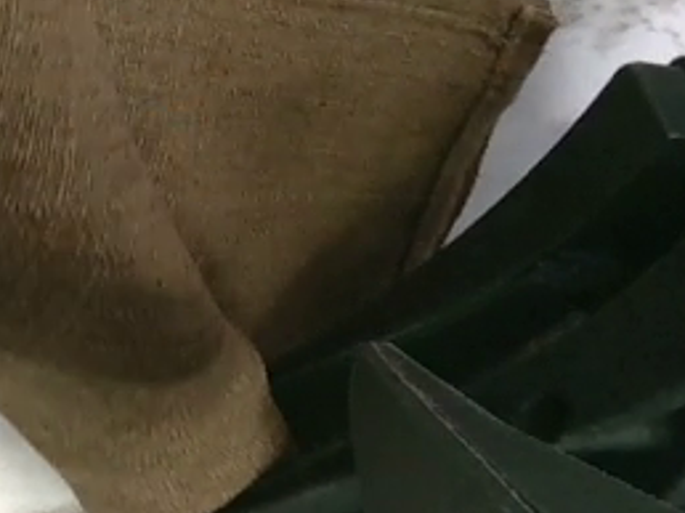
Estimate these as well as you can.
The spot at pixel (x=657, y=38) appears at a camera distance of 268 mm.
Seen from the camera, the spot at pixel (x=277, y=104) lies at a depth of 190 mm.
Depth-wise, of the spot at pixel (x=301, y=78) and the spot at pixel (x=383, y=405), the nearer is the spot at pixel (x=383, y=405).
